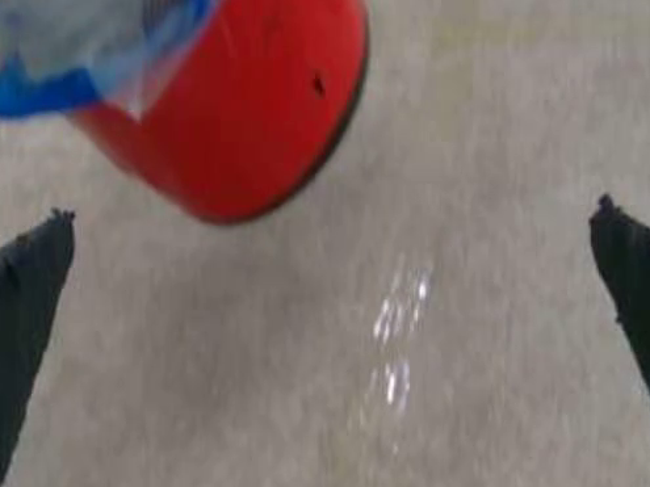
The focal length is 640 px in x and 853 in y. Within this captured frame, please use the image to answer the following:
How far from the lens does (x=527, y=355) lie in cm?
44.1

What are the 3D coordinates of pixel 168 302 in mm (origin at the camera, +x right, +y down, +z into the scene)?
(-131, 37, 528)

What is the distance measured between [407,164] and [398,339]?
153 mm

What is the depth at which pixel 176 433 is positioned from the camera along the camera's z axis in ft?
1.479

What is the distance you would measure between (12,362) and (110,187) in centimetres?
57.4

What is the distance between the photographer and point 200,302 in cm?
52.2

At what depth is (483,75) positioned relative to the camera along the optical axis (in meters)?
0.634

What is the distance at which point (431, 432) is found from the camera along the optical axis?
0.418 meters

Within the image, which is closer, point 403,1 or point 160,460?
point 160,460

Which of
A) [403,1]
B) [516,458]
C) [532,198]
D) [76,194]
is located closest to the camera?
[516,458]

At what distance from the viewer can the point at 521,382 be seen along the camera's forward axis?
1.403 ft

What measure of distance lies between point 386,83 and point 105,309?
0.321 meters

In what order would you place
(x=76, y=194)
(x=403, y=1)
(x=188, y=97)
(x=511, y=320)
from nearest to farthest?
1. (x=188, y=97)
2. (x=511, y=320)
3. (x=76, y=194)
4. (x=403, y=1)

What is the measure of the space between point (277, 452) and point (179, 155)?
6.46 inches

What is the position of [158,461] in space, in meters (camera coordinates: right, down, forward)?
(-0.116, 0.113, 0.439)

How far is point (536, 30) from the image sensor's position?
0.662 m

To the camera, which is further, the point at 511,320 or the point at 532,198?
the point at 532,198

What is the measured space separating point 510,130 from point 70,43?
1.373 ft

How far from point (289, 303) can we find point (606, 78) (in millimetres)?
331

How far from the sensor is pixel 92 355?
1.670 feet

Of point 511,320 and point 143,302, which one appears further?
point 143,302

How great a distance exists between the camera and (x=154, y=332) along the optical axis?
0.511 m

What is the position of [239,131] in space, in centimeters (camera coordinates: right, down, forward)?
(-5.0, -4.8, 36.6)
